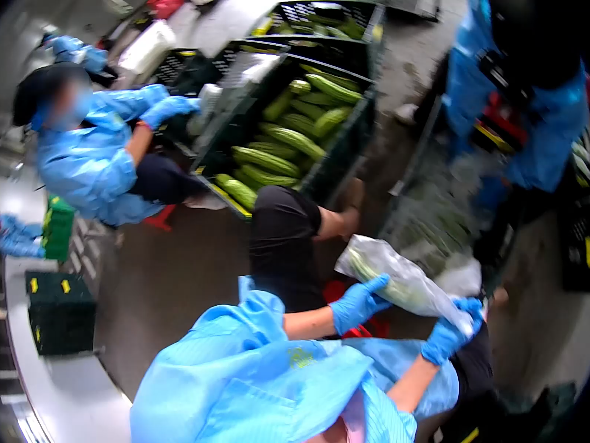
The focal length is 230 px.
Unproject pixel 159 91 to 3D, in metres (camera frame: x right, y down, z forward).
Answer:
(-0.551, -0.550, 0.708)

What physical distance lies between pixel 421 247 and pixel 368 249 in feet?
1.039

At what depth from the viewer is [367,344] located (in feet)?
1.366

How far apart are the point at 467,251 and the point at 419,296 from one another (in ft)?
1.252

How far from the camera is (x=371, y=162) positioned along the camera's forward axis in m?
0.890

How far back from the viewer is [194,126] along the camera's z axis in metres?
0.923

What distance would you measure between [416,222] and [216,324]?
681 mm

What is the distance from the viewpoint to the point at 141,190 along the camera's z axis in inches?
22.90

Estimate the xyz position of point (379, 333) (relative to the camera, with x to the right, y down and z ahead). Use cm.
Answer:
(27.3, 35.0, 62.3)

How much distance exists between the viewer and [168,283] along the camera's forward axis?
1.262 m

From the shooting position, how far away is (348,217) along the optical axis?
709mm

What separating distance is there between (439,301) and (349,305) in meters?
0.190

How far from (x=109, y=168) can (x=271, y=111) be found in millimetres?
627

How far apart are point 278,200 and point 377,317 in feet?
1.818

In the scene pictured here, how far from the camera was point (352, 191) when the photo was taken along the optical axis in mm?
815

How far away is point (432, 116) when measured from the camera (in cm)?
53.3

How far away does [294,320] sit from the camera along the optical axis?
1.304ft

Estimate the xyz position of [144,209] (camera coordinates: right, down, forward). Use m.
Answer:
(-0.528, -0.045, 0.673)
